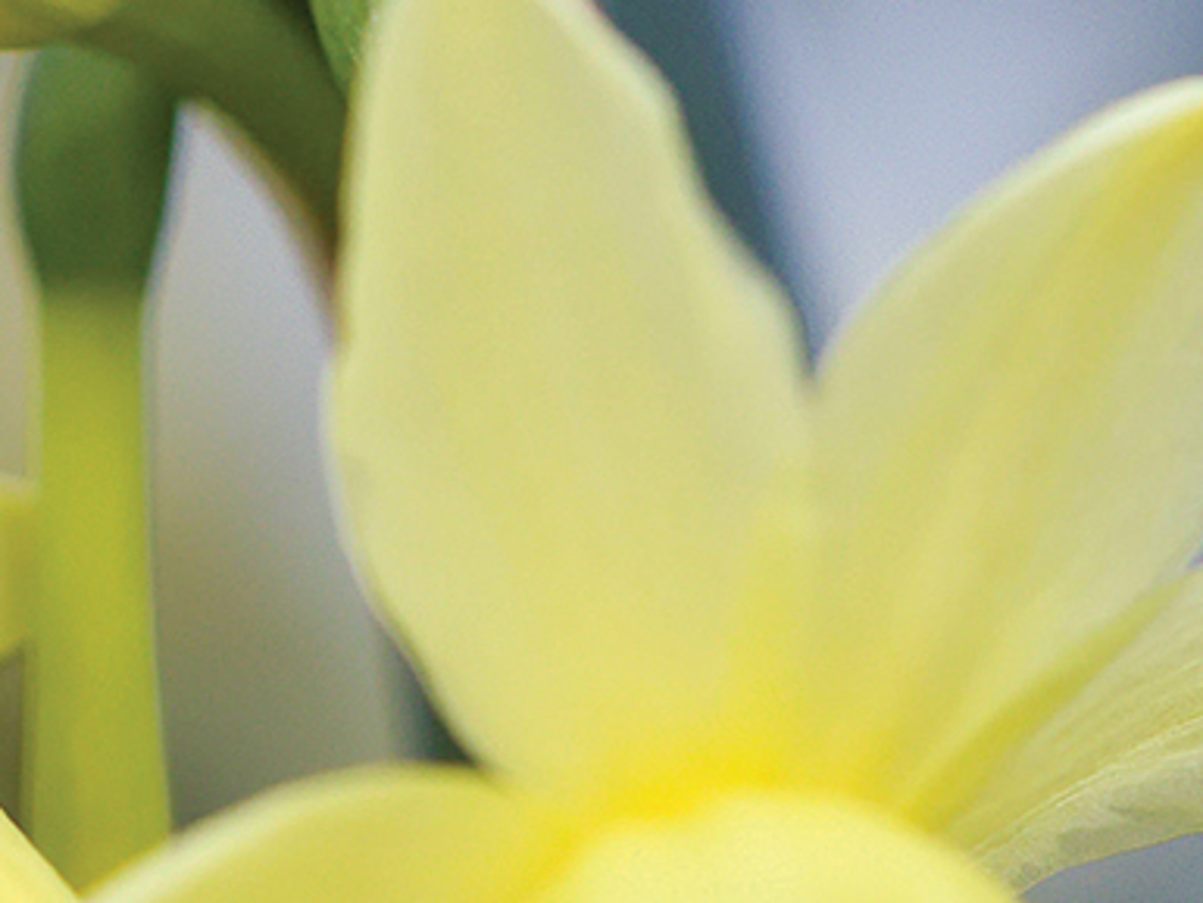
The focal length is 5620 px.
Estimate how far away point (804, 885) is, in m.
0.15
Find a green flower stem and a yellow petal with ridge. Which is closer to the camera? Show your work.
Green flower stem: at (92, 460), depth ≈ 18.2 cm
Yellow petal with ridge: at (554, 379), depth ≈ 15.0 cm
Comparison: 15.0 < 18.2
Answer: yellow petal with ridge
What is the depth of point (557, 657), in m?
0.15
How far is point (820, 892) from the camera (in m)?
0.15
